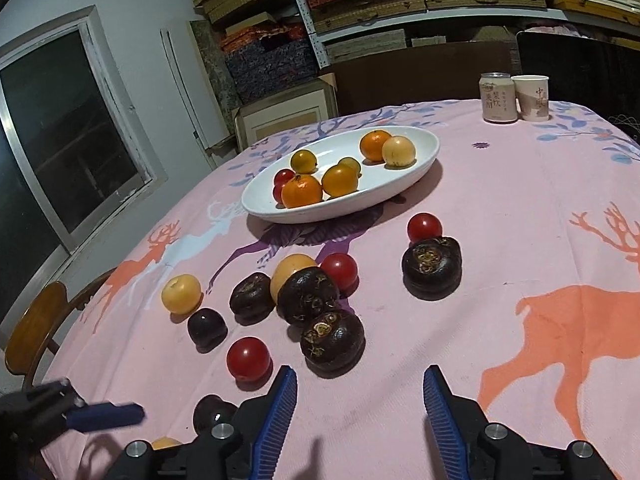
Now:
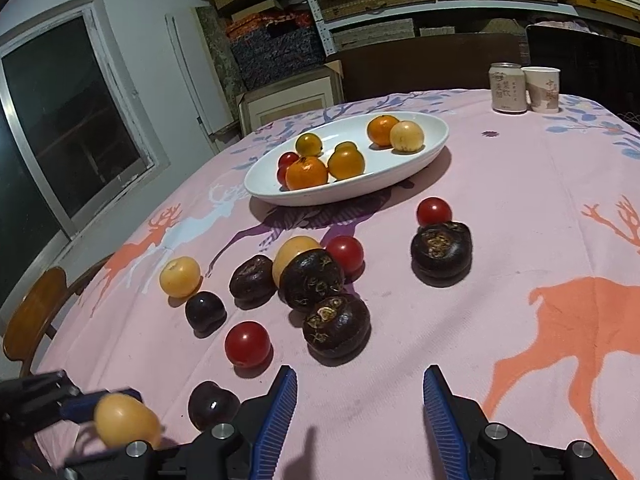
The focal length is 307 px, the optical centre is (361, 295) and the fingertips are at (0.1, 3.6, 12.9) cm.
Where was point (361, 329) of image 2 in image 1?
[355, 343]
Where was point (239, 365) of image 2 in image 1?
[240, 379]
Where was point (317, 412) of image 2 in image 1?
[317, 422]
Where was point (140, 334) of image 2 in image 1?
[143, 349]
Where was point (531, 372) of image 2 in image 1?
[519, 379]
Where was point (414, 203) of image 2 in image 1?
[405, 218]
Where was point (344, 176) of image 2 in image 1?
[338, 193]
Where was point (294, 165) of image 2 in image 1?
[289, 183]
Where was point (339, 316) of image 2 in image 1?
[334, 330]
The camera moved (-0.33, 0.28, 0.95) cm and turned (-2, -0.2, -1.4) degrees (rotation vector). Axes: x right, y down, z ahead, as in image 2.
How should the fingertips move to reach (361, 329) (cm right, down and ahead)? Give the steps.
Same point in image 1: (355, 343)
Lens distortion: small
Corrected for the turn = (355, 343) rotated by (2, 0.2, 1.4) degrees = (355, 332)
Shift in x = 355 − 361 = -6 px, too small to triangulate
Estimated depth ≈ 17.2 cm
Right of the camera = (x − centre x) × depth / focal length = (361 − 361) × 17.2 / 307 = 0.0 cm
Down from the camera = (y − centre y) × depth / focal length = (329 − 295) × 17.2 / 307 = 1.9 cm
Offset = (right, down, depth) − fingertips = (0.0, 1.9, 17.2) − (0.1, 3.6, 12.9) = (-0.1, -1.7, 4.3) cm
Would closing now pinch that exact spot? no
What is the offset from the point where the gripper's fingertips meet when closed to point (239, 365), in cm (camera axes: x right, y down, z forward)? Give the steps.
Same point in image 1: (240, 379)
Lens distortion: small
Corrected for the turn = (240, 379) rotated by (2, 0.2, 1.4) degrees = (240, 365)
Shift in x = 240 − 239 = 1 px, too small to triangulate
Estimated depth ≈ 17.9 cm
Right of the camera ≈ -7.7 cm
Down from the camera ≈ 4.4 cm
Offset = (right, down, depth) − fingertips = (-7.7, 4.4, 17.9) − (0.1, 3.6, 12.9) = (-7.8, 0.8, 5.0) cm
Would closing now pinch that exact spot? no
